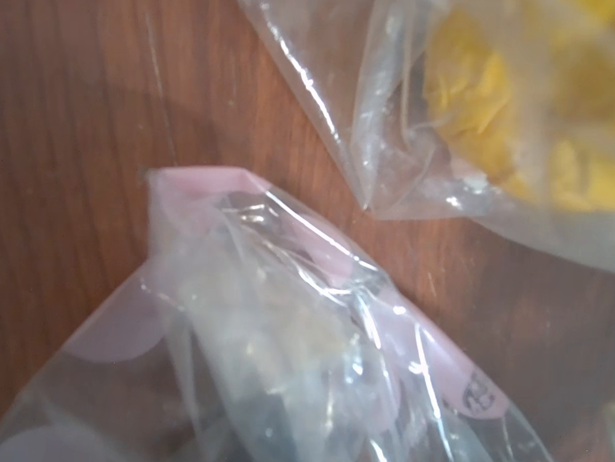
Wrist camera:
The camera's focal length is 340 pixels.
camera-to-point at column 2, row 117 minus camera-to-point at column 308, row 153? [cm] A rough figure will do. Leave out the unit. -3
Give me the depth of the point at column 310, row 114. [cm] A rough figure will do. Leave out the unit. 9
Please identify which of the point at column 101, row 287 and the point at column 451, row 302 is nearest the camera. point at column 101, row 287
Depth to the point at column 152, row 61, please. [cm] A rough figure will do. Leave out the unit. 7
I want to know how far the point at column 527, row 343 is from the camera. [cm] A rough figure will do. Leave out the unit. 17
